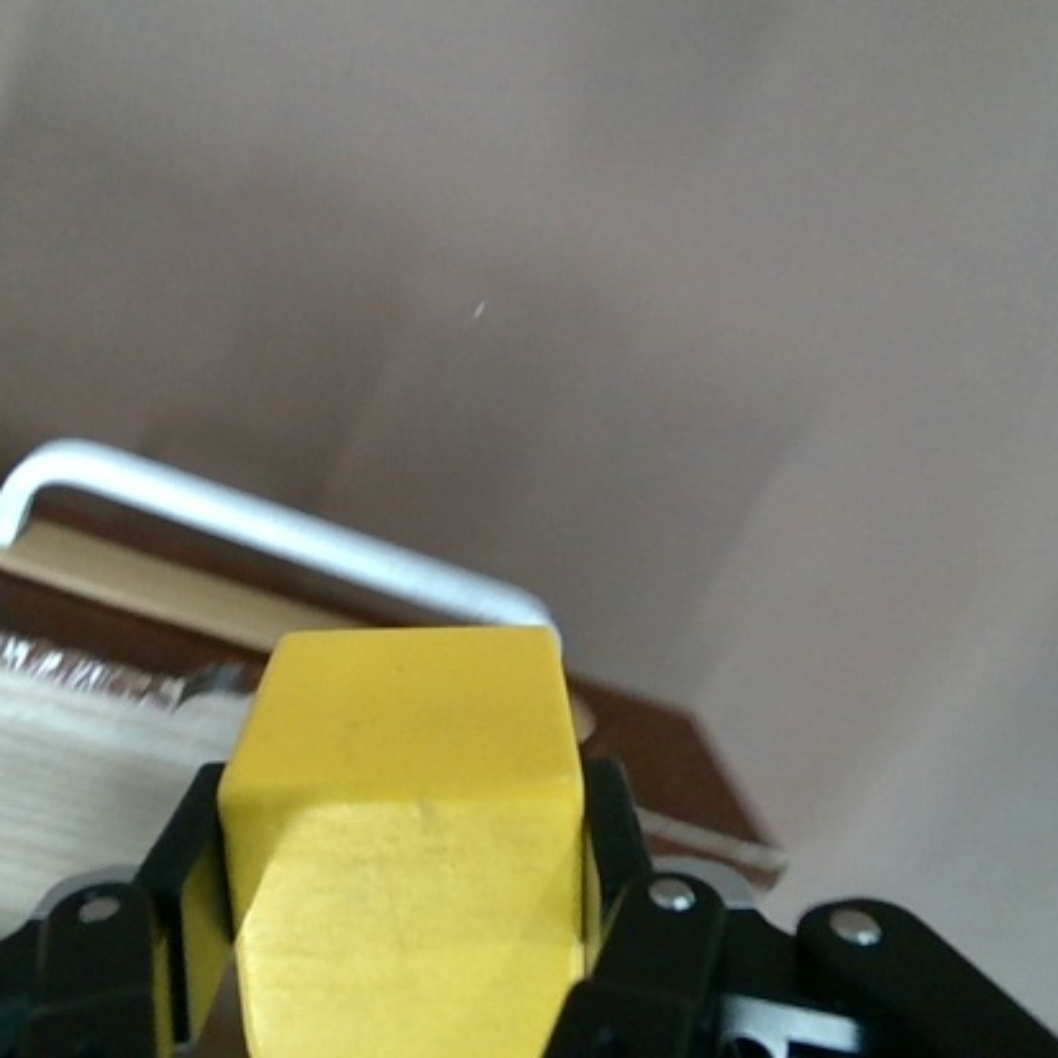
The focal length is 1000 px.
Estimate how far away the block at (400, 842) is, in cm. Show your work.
True size ≈ 4.8 cm
Opposite edges: (226, 842), (585, 842)
Size in pixels = 585 - 226 = 359 px
Distance = focal length · true size / size in pixels = 1000 · 4.8 / 359 = 13.4 cm
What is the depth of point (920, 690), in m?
0.515
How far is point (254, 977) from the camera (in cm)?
13.7
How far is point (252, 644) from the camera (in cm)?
27.5
